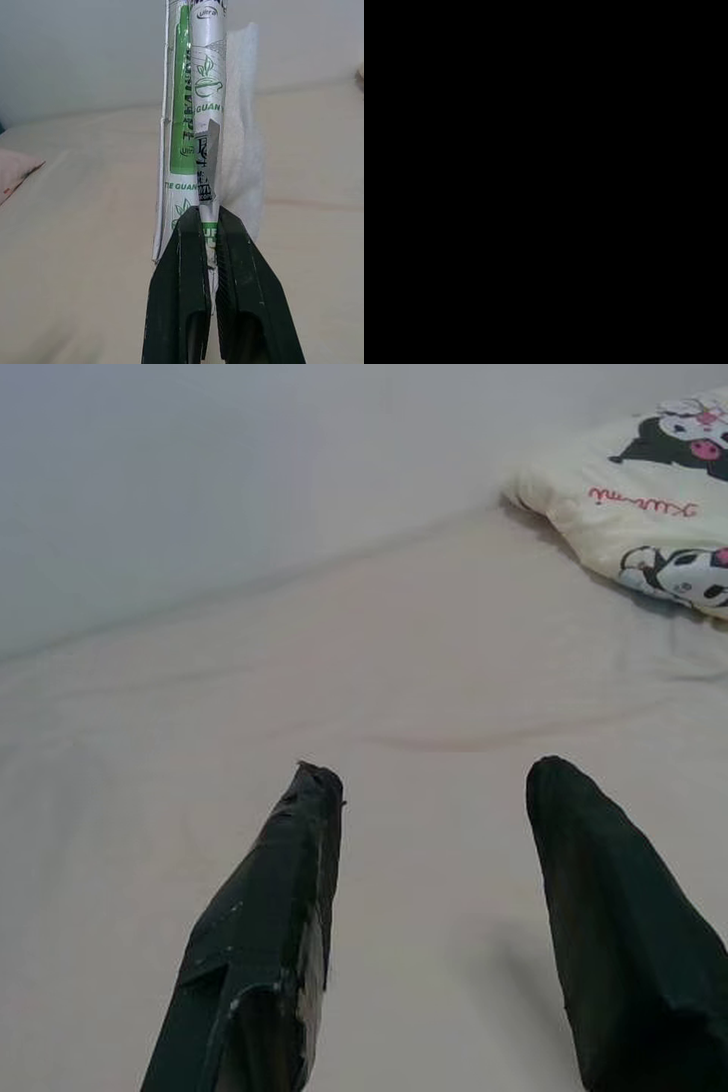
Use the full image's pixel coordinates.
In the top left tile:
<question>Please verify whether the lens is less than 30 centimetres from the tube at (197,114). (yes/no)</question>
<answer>yes</answer>
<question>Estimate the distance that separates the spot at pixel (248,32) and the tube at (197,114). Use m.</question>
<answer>Looks like 0.065 metres.</answer>
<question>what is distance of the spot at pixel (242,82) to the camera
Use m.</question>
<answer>0.136 metres, roughly.</answer>
